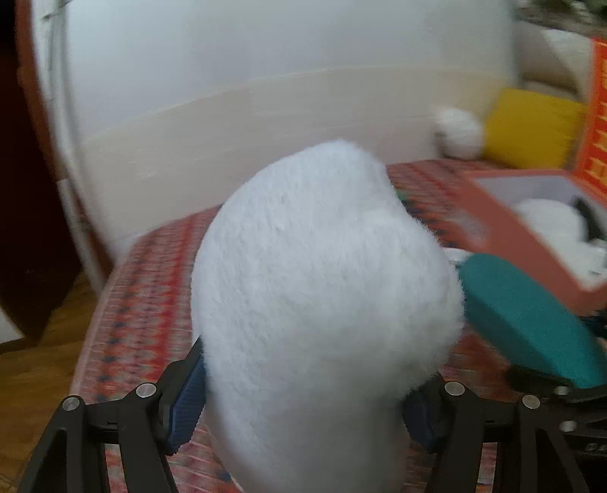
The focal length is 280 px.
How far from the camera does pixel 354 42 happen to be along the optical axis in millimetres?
632

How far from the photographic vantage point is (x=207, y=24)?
0.535 meters

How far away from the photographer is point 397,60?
674 millimetres

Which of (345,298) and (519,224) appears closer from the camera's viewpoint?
(345,298)

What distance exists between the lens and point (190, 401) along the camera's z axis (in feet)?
0.224

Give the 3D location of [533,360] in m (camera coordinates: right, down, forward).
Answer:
(0.128, 0.059, 0.110)

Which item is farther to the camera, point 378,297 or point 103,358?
point 103,358

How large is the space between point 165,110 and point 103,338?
607 mm

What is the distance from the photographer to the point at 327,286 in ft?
0.215

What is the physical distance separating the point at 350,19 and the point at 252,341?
0.879 metres

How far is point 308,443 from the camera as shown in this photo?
0.213 ft

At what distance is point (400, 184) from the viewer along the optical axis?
684 mm

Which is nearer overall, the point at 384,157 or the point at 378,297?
the point at 378,297

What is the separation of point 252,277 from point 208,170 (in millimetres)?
780

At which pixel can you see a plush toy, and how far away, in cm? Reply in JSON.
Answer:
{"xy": [326, 288], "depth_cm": 6.6}

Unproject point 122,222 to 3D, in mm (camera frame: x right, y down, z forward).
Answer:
(-599, -107, 782)

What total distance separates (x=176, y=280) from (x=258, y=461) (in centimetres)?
50.3

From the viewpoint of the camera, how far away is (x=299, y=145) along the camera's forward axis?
778 mm

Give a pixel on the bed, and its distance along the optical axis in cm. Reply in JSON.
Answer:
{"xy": [152, 303], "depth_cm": 47.0}
